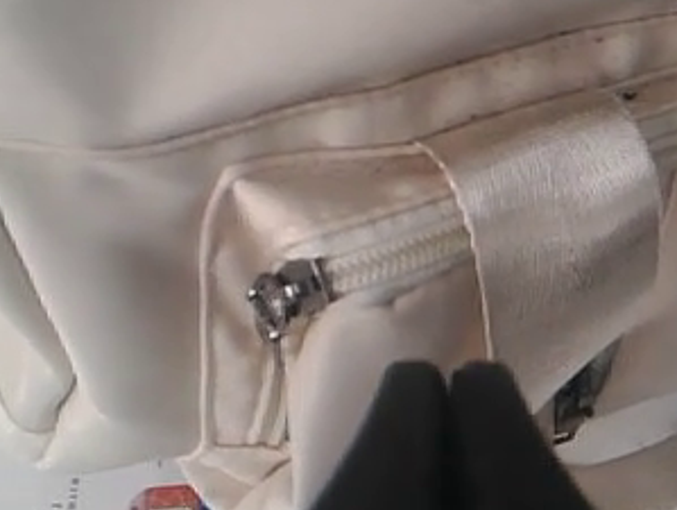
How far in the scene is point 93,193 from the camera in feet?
0.628

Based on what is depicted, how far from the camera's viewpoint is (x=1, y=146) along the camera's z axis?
0.604ft

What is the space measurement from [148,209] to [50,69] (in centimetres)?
3.1

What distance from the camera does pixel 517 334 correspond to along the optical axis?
0.674 feet

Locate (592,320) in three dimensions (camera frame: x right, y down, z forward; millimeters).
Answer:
(49, 13, 213)

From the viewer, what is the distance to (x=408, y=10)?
0.175 metres

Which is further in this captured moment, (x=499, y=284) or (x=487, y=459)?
(x=499, y=284)

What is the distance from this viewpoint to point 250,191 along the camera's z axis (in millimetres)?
192

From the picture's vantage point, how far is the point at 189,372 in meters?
0.240

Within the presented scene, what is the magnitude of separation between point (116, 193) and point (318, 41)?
4.4 centimetres

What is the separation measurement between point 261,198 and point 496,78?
0.046 meters

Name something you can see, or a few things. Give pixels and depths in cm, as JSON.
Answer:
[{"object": "webbing handle", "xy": [558, 211], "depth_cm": 19.6}]

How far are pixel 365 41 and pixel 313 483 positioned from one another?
0.094 meters

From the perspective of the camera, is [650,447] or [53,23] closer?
[53,23]

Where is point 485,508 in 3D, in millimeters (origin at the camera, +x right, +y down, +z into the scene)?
(11, 19, 88)

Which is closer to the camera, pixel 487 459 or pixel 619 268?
pixel 487 459

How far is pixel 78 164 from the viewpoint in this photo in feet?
0.610

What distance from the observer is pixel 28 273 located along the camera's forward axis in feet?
0.690
